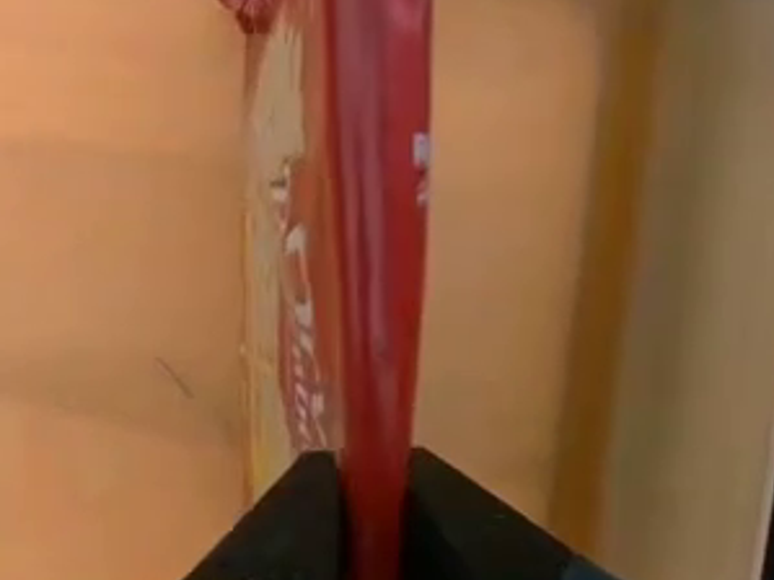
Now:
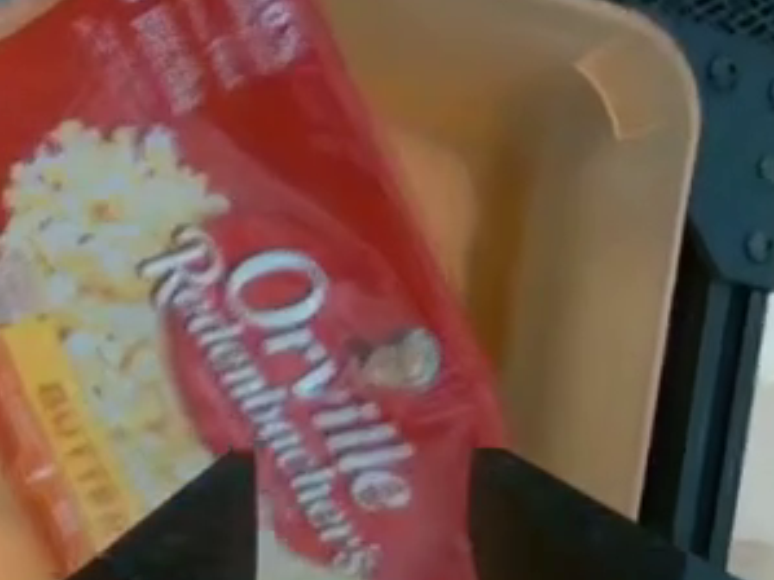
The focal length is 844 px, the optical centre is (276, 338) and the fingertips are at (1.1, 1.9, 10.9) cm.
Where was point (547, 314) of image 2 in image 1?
[685, 173]
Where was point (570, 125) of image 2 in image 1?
out of view
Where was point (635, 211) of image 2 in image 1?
out of view
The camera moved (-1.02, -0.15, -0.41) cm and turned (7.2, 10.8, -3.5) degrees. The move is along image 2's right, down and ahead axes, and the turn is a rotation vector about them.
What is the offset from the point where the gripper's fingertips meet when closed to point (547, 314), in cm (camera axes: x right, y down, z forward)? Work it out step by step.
Match in image 1: (685, 173)
Lens distortion: small
Without the rotation = (685, 173) rotated by (-7.2, -10.8, 3.5) degrees = (504, 307)
Shift in x = 504 - 547 = -43 px
Pixels from centre = 504 - 276 = 228 px
Depth = (focal length × move right - pixels from centre × move ahead) / shift = (844 × (-1.02) - 228 × (-0.41)) / (-43) = (-860.88 - (-93.48)) / (-43) = -767.4 / (-43) = 17.8 cm
Right of the camera = (x - centre x) × depth / focal length = (547 - 276) × 17.8 / 844 = 5.7 cm
Down from the camera = (y - centre y) × depth / focal length = (314 - 338) × 17.8 / 844 = -0.5 cm
From the fingertips = (right, down, depth) - fingertips = (5.7, -0.5, 17.8) - (1.1, 1.9, 10.9) = (4.6, -2.4, 6.9) cm
Between the fingers? no
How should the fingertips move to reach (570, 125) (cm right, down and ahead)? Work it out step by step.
Match in image 1: out of view, so can't triangulate
Depth by eye ≈ 18.7 cm
Right of the camera = (x - centre x) × depth / focal length = (570 - 276) × 18.7 / 844 = 6.5 cm
Down from the camera = (y - centre y) × depth / focal length = (125 - 338) × 18.7 / 844 = -4.7 cm
From the fingertips = (right, down, depth) - fingertips = (6.5, -4.7, 18.7) - (1.1, 1.9, 10.9) = (5.4, -6.6, 7.8) cm
Between the fingers? no
